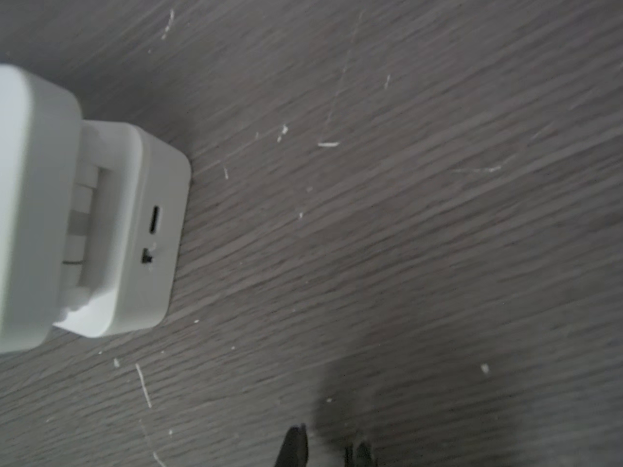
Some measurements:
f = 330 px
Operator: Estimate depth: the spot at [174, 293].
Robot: approx. 129 mm
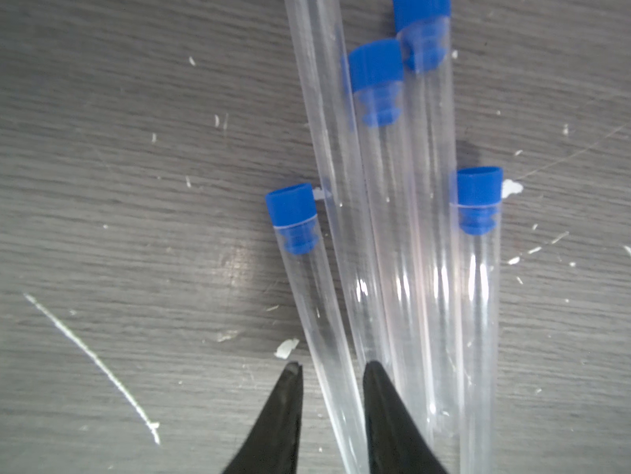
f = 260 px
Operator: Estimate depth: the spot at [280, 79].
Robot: approx. 84 mm
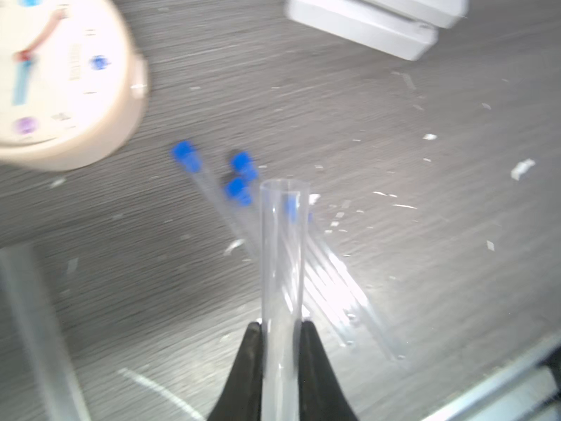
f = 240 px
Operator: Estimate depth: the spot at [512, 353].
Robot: approx. 231 mm
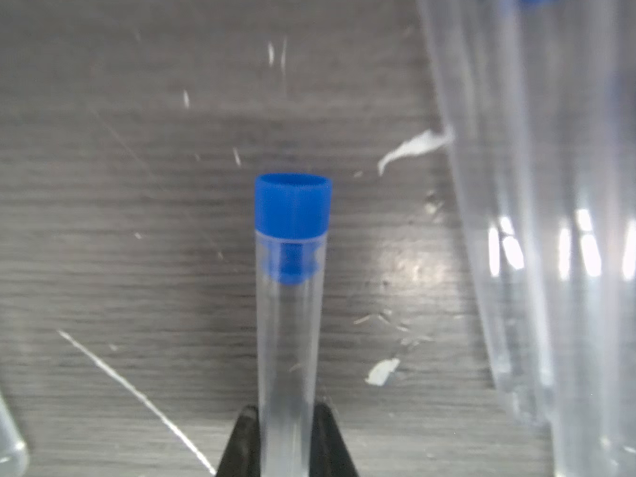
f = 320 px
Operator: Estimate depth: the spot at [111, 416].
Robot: approx. 95 mm
